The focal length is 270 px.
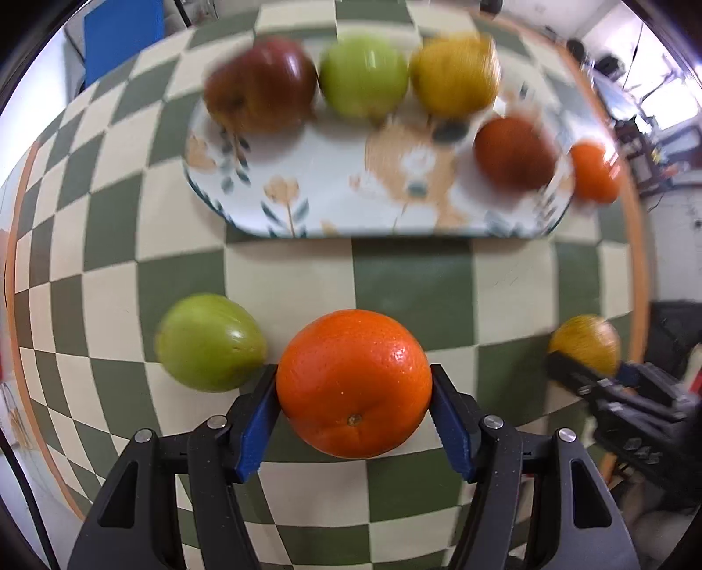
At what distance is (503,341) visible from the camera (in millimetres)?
176

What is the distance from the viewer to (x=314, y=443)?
100 millimetres

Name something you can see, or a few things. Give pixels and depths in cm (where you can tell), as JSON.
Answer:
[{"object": "brown-red fruit", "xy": [514, 153], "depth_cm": 12.5}, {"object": "green fruit", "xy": [209, 342], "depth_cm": 12.3}, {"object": "green apple", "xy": [363, 76], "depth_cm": 12.0}, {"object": "floral plate", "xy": [333, 197], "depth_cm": 15.6}, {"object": "yellow fruit", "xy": [454, 74]}, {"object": "dark red apple", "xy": [260, 86], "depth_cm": 11.0}]

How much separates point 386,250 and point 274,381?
105 millimetres

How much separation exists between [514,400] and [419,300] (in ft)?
0.396

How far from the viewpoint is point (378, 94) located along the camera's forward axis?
12.9cm

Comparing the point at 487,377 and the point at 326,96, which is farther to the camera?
the point at 487,377

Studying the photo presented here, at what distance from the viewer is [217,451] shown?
0.062 m

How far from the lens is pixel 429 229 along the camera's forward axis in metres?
0.162

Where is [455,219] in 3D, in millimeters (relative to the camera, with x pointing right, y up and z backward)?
(67, 51, -162)

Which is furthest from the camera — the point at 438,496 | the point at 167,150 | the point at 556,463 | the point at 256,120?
the point at 438,496

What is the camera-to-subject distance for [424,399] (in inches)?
3.87

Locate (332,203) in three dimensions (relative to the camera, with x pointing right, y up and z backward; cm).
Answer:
(-1.2, 5.7, -15.6)

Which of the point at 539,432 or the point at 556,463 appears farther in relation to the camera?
the point at 539,432

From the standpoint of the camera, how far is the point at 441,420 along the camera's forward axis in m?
0.094

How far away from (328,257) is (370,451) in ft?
0.376

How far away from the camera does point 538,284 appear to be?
178 mm

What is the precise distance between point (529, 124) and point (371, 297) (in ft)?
0.510
